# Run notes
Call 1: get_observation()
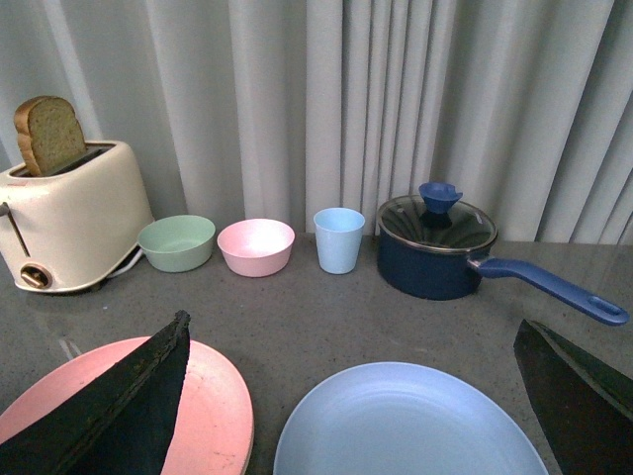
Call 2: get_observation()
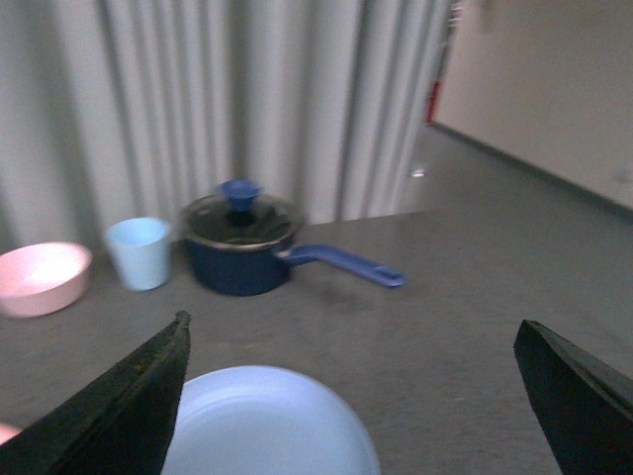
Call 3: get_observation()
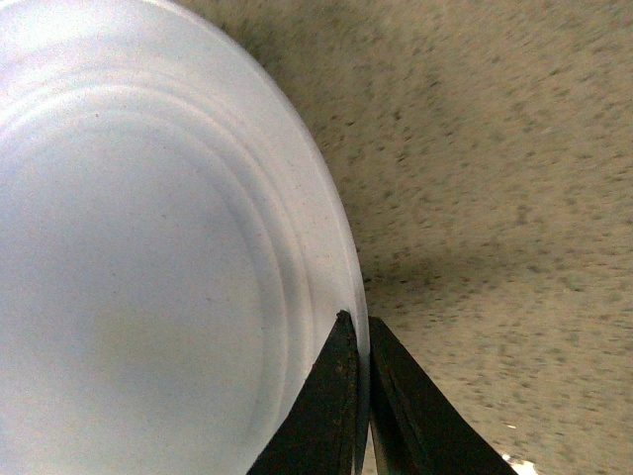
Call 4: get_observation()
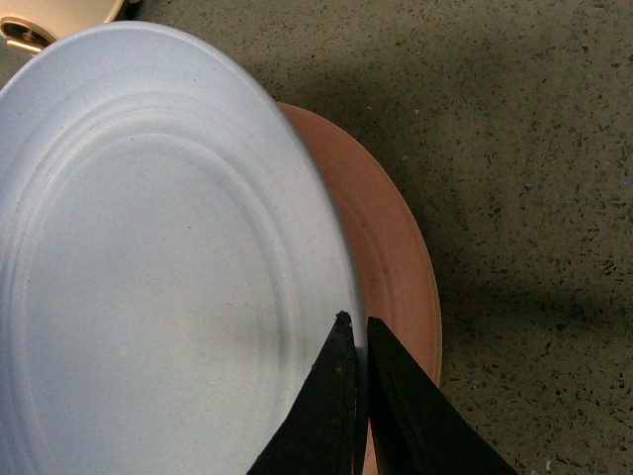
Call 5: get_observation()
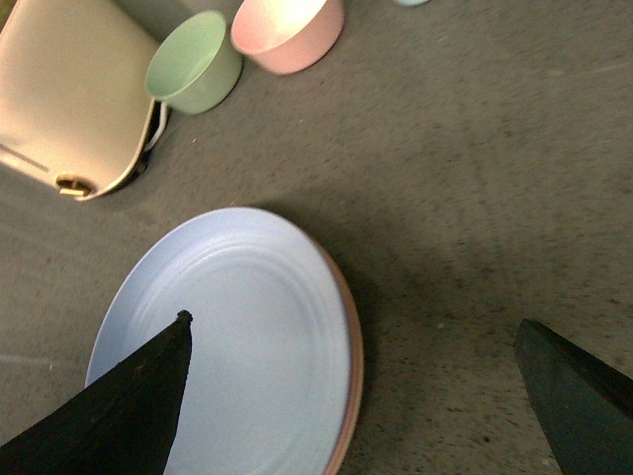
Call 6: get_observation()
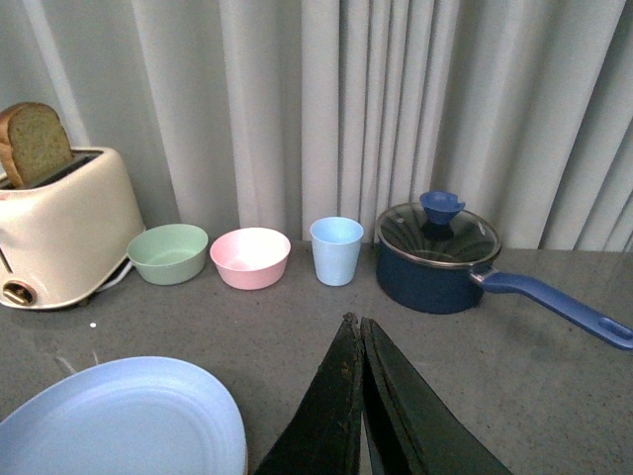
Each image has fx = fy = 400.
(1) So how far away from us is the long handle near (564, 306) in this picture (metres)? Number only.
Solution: 0.406
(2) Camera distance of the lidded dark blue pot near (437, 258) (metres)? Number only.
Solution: 0.493
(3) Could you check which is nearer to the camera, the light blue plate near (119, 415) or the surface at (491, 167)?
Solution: light blue plate near (119, 415)
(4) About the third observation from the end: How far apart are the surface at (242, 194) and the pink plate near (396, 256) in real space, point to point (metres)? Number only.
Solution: 0.063
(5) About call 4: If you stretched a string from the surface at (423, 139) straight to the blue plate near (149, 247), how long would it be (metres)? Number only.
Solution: 0.132
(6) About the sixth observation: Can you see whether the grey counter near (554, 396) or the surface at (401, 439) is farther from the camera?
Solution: grey counter near (554, 396)
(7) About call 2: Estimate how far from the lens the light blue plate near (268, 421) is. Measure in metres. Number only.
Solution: 0.394
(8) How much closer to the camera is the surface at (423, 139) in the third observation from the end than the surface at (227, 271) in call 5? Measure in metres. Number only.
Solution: 0.114
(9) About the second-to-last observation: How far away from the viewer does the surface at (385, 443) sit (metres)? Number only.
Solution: 0.223
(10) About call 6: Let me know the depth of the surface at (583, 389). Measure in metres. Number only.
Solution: 0.427
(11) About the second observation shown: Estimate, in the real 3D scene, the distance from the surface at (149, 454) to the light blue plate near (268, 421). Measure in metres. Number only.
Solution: 0.341
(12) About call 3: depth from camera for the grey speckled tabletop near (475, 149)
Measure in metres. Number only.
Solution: 0.162
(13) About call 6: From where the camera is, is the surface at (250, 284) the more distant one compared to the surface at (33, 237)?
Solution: yes
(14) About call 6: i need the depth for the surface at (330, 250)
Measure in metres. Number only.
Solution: 0.545
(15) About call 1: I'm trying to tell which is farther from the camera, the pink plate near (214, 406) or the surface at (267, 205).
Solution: surface at (267, 205)
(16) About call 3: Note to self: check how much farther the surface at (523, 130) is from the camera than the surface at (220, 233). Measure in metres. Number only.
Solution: 0.034
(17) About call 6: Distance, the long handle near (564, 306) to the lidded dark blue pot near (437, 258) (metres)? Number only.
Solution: 0.144
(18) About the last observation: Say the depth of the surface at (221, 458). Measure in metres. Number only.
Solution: 0.335
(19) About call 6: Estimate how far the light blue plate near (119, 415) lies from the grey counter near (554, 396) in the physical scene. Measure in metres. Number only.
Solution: 0.447
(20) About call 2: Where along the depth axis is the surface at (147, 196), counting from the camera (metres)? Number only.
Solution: 0.608
